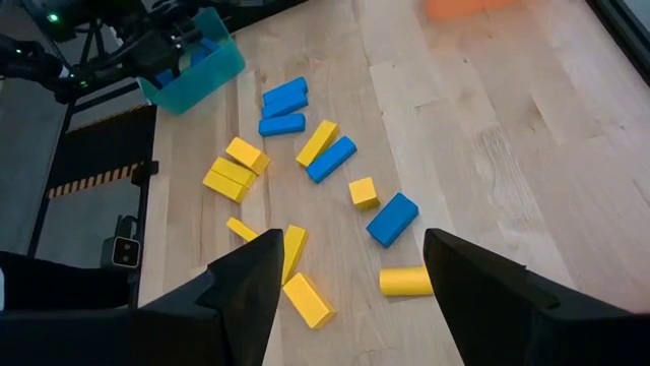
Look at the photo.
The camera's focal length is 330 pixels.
In the picture, does the path from the yellow block at (406, 280) to the blue block at (393, 218) go down or up? up
Determine whether the gripper fingers lie to the left or right of the blue block at (393, 218) in image coordinates. left
which way should the gripper go, right or left, to line up with the yellow block at (406, 280)? right
